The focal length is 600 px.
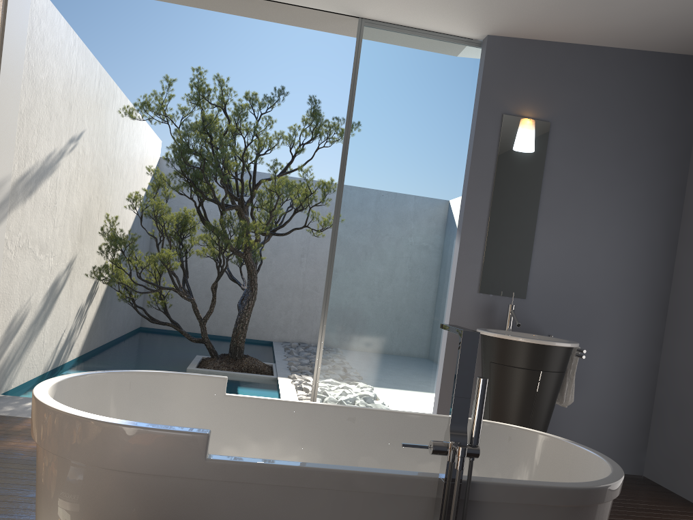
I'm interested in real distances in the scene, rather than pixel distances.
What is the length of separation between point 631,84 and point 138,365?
5.44 m

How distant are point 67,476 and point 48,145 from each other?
3.96m

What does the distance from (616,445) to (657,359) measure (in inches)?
28.3

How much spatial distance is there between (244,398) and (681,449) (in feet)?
10.8

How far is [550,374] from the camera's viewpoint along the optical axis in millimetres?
3666

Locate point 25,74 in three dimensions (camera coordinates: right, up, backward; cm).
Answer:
(-229, 132, -440)

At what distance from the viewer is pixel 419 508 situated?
1.77 meters

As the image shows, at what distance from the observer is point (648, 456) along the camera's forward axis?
444 centimetres

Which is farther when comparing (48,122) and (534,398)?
(48,122)

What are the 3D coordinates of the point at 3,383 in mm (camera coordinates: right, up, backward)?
(-2604, -940, -4525)

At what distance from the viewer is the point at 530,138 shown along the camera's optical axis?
4.30m

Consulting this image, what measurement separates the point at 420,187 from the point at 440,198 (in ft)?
0.54

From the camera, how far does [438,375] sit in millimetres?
4318

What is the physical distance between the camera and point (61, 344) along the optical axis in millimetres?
5808

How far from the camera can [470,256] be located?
4.29 metres

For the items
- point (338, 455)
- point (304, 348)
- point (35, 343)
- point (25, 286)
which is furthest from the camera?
point (304, 348)

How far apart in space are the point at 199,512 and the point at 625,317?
374 cm

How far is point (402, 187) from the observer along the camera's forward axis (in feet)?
14.3

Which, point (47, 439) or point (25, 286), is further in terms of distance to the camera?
point (25, 286)

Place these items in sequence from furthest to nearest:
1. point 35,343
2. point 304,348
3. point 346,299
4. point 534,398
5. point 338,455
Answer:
point 304,348
point 35,343
point 346,299
point 534,398
point 338,455

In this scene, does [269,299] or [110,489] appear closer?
[110,489]

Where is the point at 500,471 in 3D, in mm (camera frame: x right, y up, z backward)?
(678, -929, -2601)

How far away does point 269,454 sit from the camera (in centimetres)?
252
